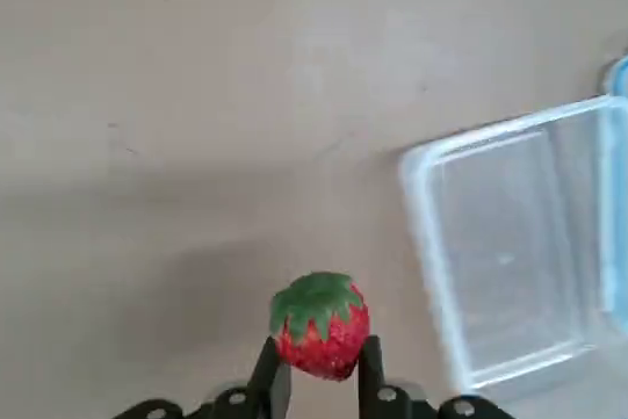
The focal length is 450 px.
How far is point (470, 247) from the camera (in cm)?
30.6
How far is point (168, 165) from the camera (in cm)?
27.4
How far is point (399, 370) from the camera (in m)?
0.317
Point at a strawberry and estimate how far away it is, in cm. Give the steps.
Location: (319, 317)
Edges: (316, 375), (322, 272)
Size in pixels = √((322 - 316)² + (375 - 272)²) = 103 px
True size ≈ 3.3 cm
Distance = focal length · true size / size in pixels = 450 · 3.3 / 103 = 14.4 cm
